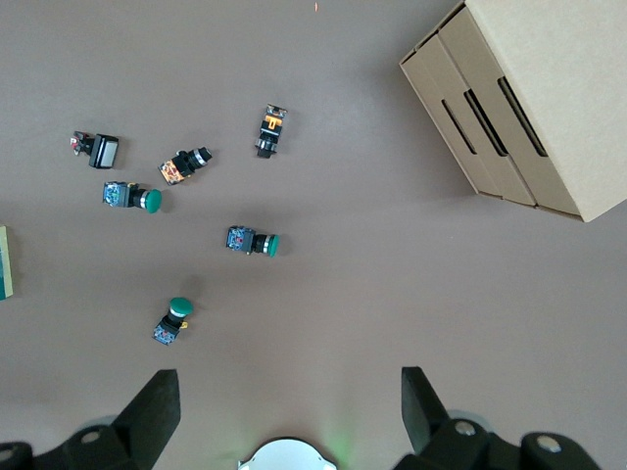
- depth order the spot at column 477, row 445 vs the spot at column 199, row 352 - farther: The spot at column 199, row 352.
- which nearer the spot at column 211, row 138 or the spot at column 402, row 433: The spot at column 211, row 138.
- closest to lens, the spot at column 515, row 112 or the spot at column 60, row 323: The spot at column 515, row 112.
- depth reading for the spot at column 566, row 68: 336 mm.
